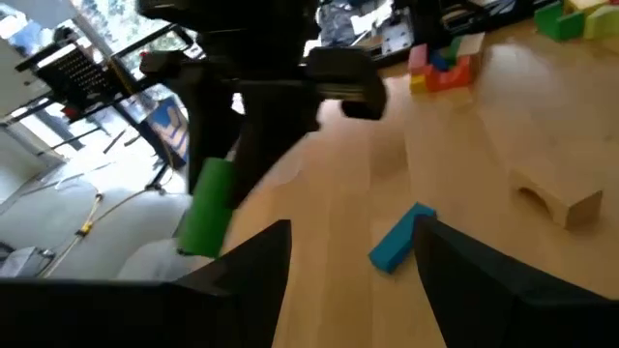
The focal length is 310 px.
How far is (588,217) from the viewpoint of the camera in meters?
0.248

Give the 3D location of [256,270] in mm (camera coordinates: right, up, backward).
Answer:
(-12, -20, -66)

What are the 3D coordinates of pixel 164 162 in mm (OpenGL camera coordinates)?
(-1312, 128, -2777)

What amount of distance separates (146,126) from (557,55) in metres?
2.791

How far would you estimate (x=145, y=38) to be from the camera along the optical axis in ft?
10.047

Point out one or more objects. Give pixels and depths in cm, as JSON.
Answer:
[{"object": "short blue block", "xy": [398, 238], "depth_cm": 29.5}]

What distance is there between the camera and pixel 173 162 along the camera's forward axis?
2.730m

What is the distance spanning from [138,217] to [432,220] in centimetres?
268.7

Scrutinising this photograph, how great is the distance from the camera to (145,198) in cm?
256.0

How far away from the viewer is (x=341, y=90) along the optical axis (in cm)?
16.9

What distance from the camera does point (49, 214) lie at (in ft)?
10.349

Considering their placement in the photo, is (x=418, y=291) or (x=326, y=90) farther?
(x=418, y=291)

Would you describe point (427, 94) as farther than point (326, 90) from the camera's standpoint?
Yes

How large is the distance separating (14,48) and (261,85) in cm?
422.2

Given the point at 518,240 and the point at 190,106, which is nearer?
the point at 190,106

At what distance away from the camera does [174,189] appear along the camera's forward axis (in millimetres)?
2454

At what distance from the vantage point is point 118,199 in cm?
274.8

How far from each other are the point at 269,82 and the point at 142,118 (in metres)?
2.839
